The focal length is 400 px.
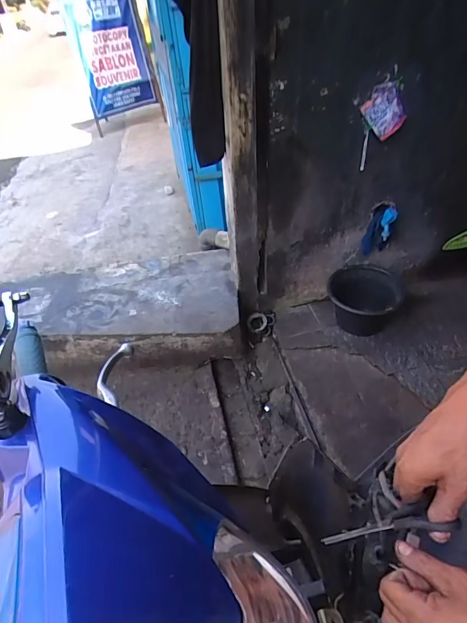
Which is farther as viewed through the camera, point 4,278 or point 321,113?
point 4,278

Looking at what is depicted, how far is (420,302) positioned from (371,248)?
336mm

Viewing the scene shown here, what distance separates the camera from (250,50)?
1.096 metres

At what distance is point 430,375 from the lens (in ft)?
4.646

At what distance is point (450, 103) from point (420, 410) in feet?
3.389

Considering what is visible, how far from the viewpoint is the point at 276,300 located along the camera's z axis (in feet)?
5.472

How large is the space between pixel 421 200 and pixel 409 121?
0.284 m

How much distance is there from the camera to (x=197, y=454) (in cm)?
133.5

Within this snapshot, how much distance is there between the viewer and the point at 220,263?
68.05 inches

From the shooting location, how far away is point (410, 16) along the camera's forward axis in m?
1.190

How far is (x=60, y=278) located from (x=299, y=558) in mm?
1500

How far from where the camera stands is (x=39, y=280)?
5.555 feet

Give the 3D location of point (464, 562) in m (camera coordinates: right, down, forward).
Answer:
(0.299, 0.325, 0.514)

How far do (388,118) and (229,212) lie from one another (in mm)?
594

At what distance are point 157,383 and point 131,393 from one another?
4.30 inches

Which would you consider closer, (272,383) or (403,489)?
(403,489)

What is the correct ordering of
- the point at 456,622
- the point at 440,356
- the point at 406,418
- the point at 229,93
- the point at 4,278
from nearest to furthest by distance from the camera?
the point at 456,622 < the point at 229,93 < the point at 406,418 < the point at 440,356 < the point at 4,278

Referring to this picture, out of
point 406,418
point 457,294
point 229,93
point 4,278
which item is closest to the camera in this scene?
point 229,93

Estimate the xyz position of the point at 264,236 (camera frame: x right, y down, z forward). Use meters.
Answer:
(0.111, -0.273, 1.442)

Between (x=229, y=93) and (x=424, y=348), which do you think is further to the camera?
(x=424, y=348)

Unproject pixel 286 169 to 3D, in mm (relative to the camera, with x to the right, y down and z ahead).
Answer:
(171, -461, 1292)

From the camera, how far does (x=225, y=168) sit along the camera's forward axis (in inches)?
51.59

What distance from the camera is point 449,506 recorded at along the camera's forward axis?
0.389 meters
